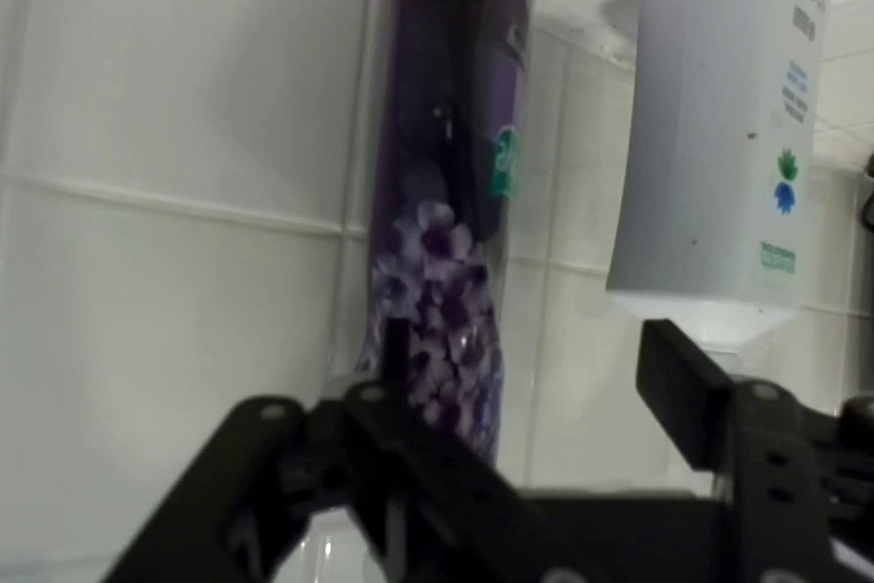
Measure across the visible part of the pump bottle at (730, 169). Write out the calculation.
Actual size ≈ 6.2 cm
Edge pixels: (628, 162), (809, 175)
Size in the image = √((809 - 628)² + (175 - 162)²) = 181 px
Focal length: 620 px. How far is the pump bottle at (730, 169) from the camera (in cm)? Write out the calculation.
Distance = focal length × actual size / size in the image = 620 × 6.2 / 181 = 21.2 cm
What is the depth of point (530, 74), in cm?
28.8
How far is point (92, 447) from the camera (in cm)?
19.1
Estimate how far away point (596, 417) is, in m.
0.324
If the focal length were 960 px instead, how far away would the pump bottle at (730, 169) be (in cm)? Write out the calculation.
Distance = focal length × actual size / size in the image = 960 × 6.2 / 181 = 32.9 cm
